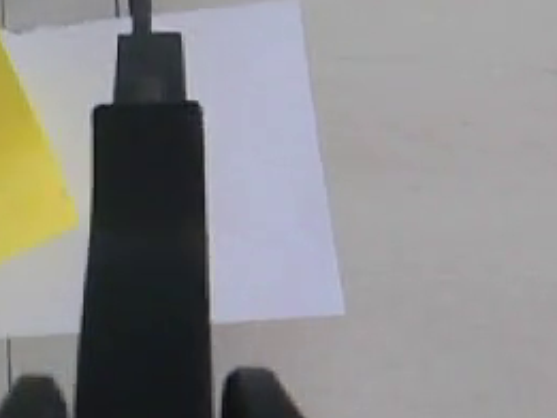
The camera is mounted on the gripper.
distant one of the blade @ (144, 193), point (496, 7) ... Point (496, 7).
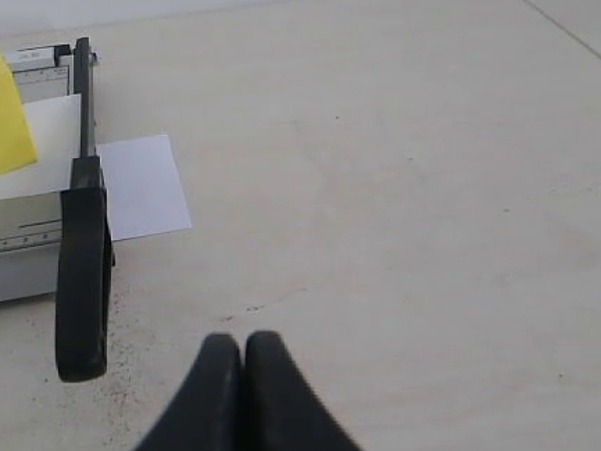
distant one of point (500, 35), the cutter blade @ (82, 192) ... Point (500, 35).
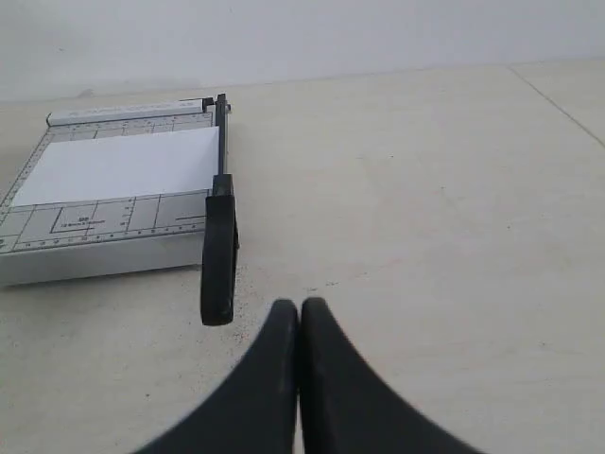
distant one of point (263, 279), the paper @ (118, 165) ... The paper @ (118, 165).
